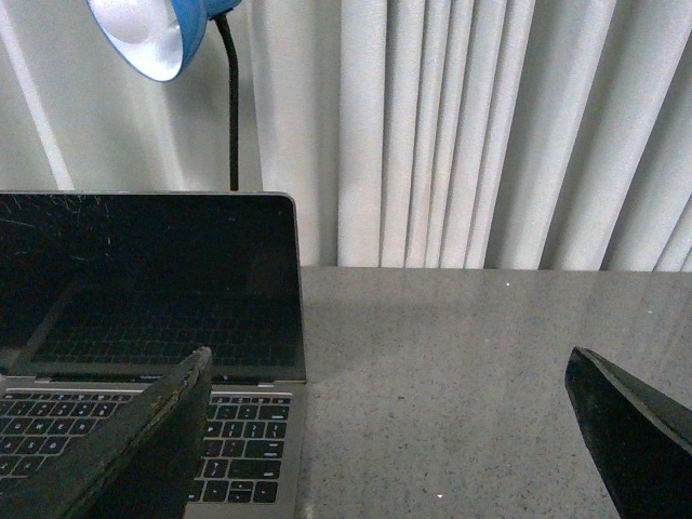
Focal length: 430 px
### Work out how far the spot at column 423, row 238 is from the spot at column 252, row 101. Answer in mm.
The distance is about 290 mm.

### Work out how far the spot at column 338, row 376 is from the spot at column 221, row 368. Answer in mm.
The distance is about 119 mm.

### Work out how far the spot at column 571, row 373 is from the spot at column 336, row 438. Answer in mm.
The distance is about 316 mm.

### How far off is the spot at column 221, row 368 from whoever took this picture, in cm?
40.7 cm from the camera.

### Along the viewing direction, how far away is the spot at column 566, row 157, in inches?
The spot at column 566, row 157 sits about 21.3 in away.

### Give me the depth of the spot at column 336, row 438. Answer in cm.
Approximately 38.2 cm.

